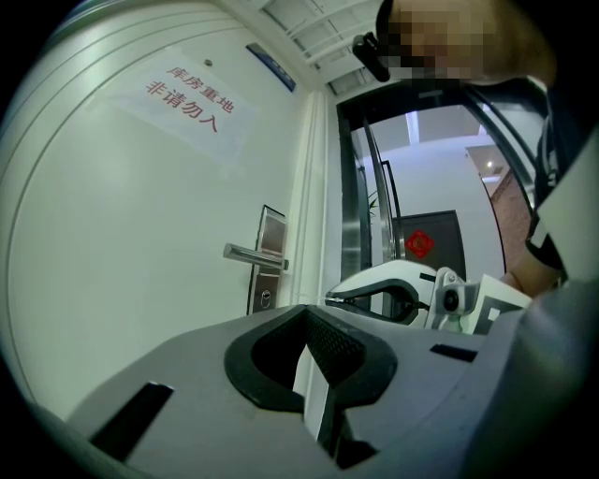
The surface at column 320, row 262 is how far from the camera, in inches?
Approx. 15.7 inches
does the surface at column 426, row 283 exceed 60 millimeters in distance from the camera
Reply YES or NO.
YES
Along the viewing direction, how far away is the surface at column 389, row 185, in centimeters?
Approx. 138.8 centimeters
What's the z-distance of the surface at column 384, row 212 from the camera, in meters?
Approx. 0.578 meters
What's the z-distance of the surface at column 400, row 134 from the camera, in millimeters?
Approx. 3029 millimeters
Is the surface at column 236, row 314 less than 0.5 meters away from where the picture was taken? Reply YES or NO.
YES
